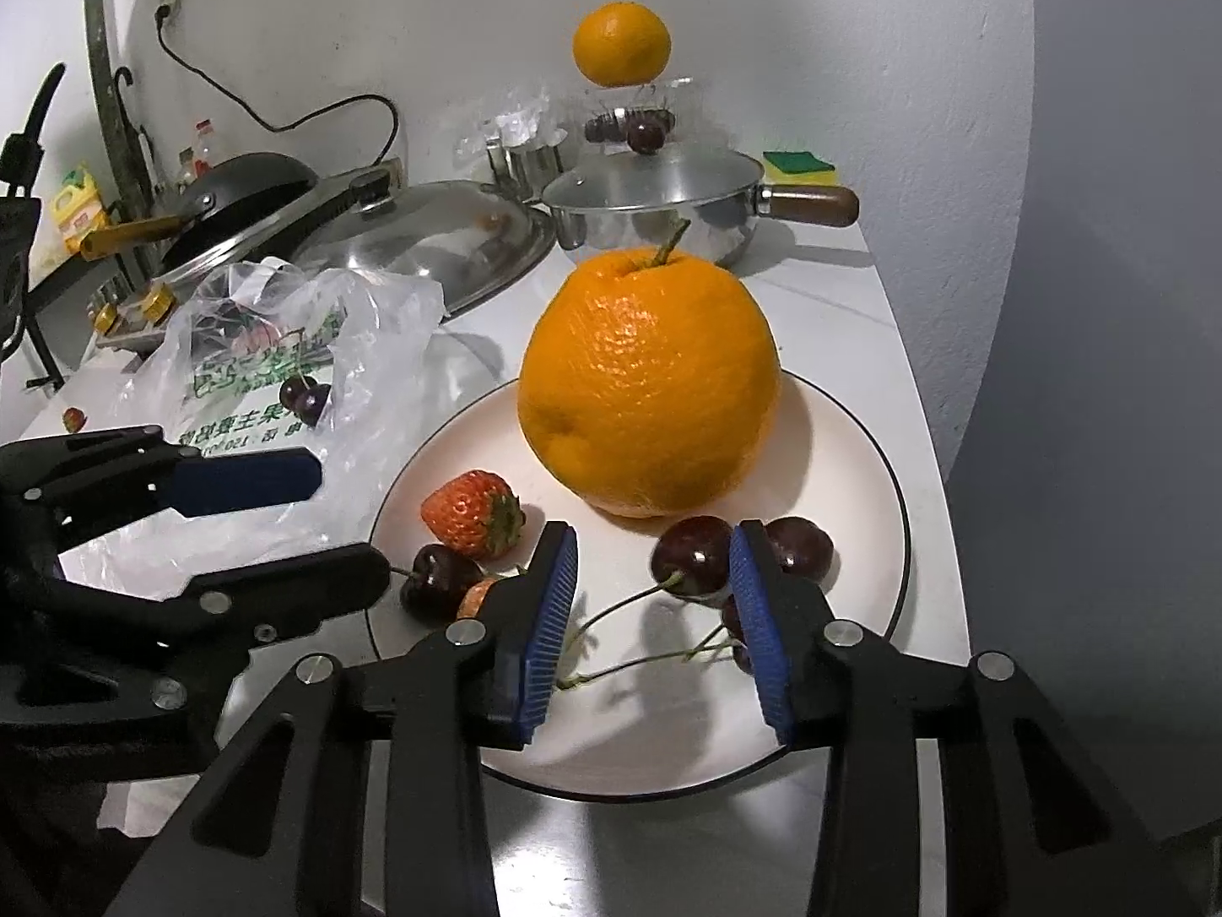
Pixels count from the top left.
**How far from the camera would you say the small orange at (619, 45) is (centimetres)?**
39.5 centimetres.

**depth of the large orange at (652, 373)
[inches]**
The depth is 5.7 inches.

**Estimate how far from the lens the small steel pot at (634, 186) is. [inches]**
Approximately 14.8 inches.

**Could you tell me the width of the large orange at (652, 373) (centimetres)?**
The large orange at (652, 373): about 8.1 centimetres.

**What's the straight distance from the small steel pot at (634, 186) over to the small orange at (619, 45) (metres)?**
Around 0.162 metres.

